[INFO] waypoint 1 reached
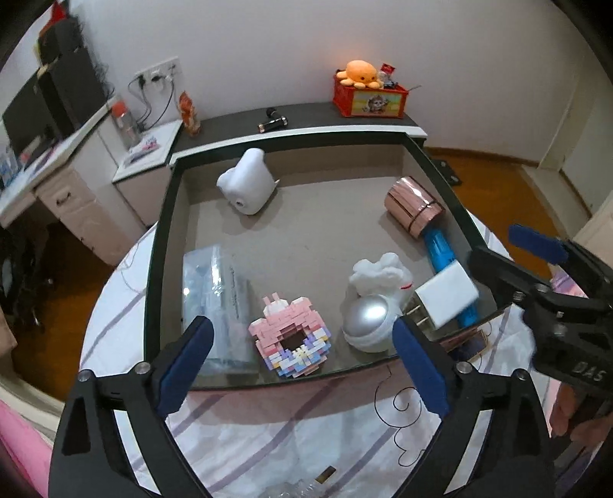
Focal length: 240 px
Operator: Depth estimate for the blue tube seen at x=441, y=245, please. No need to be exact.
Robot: About 20 cm
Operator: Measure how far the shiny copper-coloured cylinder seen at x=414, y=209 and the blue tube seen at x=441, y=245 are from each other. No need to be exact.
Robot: About 5 cm
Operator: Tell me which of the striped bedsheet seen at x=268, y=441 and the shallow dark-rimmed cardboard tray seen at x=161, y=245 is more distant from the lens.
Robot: The shallow dark-rimmed cardboard tray
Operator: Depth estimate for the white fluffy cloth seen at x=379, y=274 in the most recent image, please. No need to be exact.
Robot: About 16 cm
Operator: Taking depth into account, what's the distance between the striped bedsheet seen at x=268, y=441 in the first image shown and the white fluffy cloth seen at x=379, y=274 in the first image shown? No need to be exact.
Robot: About 15 cm
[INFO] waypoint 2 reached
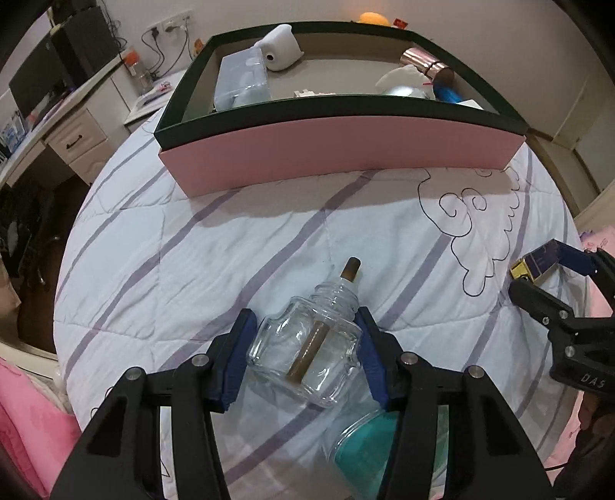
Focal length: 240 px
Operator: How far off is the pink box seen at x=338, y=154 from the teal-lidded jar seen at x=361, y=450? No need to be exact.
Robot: About 16 cm
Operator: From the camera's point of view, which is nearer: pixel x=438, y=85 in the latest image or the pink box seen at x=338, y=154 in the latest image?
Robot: The pink box seen at x=338, y=154 in the latest image
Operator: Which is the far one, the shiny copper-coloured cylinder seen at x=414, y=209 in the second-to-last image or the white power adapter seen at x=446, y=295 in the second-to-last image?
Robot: The shiny copper-coloured cylinder
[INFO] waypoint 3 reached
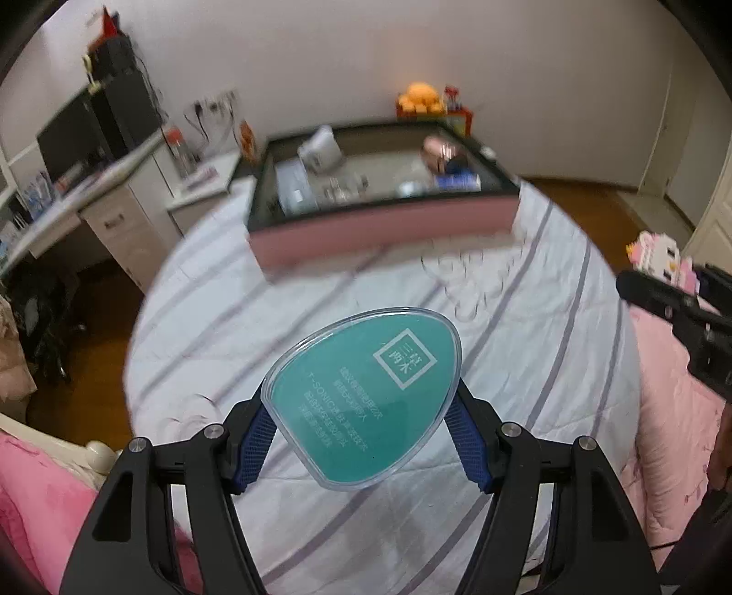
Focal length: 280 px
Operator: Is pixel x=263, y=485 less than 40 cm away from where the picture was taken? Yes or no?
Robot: Yes
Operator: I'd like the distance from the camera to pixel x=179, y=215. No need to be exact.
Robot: About 99 cm
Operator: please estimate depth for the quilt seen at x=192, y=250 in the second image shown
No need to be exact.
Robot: About 13 cm
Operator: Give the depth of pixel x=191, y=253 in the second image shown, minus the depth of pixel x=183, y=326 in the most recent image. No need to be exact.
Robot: -11 cm
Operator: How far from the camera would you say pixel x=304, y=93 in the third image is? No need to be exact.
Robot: About 103 cm
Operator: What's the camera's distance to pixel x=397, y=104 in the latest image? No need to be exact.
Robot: About 109 cm
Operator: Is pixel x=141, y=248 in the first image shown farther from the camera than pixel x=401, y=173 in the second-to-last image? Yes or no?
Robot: Yes
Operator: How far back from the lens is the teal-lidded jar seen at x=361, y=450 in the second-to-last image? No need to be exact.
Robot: About 7 cm
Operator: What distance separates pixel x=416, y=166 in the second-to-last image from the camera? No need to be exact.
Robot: About 15 cm
